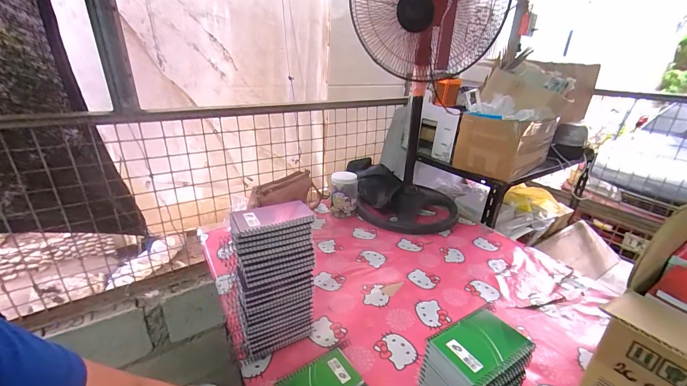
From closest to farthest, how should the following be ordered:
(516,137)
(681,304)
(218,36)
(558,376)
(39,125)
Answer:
1. (681,304)
2. (558,376)
3. (39,125)
4. (516,137)
5. (218,36)

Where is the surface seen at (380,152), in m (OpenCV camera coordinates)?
(0.170, -0.185, 1.391)

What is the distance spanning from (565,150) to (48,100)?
183.5 cm

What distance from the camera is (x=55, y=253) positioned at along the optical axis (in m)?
0.845

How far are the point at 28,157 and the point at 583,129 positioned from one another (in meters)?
1.945

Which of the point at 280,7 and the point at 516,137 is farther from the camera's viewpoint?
the point at 280,7

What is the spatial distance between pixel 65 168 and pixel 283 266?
2.271ft

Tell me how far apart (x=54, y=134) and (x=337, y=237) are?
81.0 centimetres

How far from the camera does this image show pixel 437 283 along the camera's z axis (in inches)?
32.10

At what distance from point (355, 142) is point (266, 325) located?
88.8 centimetres

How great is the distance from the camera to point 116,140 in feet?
2.781

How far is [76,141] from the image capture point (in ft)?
2.613

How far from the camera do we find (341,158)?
1.293 metres

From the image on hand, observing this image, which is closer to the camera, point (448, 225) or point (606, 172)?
point (448, 225)

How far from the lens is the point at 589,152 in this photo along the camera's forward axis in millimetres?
1384

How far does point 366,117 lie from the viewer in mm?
1304

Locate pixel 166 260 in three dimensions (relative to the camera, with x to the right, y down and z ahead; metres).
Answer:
(-0.603, 0.229, 1.027)

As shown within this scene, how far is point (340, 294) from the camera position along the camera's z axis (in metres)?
0.772

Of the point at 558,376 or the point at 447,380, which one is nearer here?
the point at 447,380

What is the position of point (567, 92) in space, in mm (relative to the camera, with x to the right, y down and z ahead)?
(800, -357, 1078)

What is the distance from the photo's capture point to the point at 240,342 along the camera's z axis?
0.555 meters

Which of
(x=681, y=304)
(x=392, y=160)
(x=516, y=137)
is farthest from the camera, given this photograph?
(x=392, y=160)

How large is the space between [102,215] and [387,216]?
907 mm
